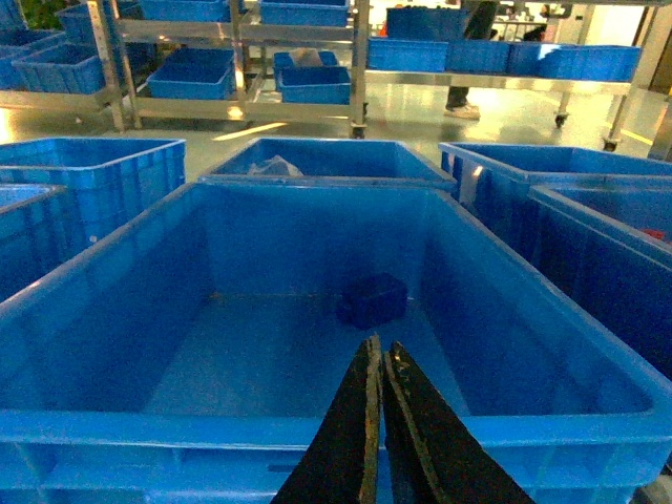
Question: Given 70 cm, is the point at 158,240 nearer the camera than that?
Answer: Yes

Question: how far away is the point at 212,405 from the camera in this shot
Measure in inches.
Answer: 15.5 in

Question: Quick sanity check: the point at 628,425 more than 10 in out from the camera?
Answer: No

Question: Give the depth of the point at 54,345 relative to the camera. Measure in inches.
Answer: 9.8 in

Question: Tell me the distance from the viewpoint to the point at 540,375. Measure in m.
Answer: 0.264 m

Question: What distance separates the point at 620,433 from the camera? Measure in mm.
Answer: 156 mm

